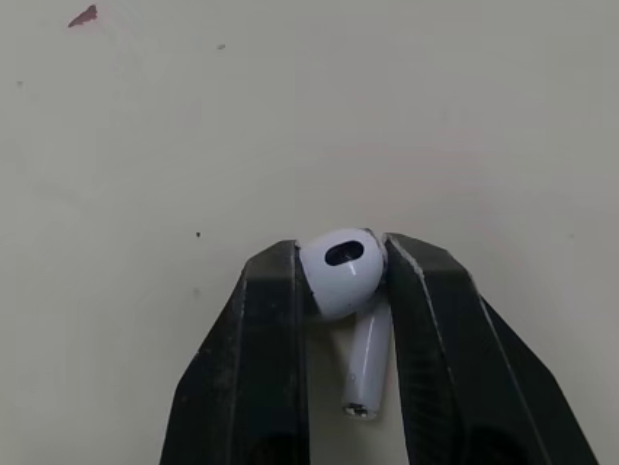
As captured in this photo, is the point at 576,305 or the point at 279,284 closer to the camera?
the point at 279,284

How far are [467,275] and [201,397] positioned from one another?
0.039m

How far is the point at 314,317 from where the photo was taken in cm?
9.4

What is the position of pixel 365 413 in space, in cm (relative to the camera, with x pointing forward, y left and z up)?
(9.5, -0.9, -3.0)

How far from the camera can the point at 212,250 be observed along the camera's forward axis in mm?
103

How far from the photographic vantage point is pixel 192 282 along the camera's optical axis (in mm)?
101

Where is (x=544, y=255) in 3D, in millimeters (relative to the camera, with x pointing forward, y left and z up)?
(108, -44, -4)

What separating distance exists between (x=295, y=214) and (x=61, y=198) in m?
0.045

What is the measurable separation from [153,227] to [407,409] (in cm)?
5.5

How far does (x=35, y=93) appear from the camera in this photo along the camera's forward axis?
0.371 ft

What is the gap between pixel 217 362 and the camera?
2.74 inches

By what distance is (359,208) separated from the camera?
10.7 centimetres

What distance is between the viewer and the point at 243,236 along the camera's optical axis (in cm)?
10.4

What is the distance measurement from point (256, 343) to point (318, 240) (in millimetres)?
32

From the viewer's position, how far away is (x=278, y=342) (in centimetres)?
6.9

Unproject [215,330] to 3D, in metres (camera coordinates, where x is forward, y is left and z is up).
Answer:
(0.074, 0.012, -0.013)

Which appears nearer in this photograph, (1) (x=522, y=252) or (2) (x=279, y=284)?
(2) (x=279, y=284)

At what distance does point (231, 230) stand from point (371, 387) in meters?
0.037

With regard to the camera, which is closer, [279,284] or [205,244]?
[279,284]

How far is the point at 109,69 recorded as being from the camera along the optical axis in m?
0.116

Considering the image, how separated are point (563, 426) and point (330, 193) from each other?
5.7 cm
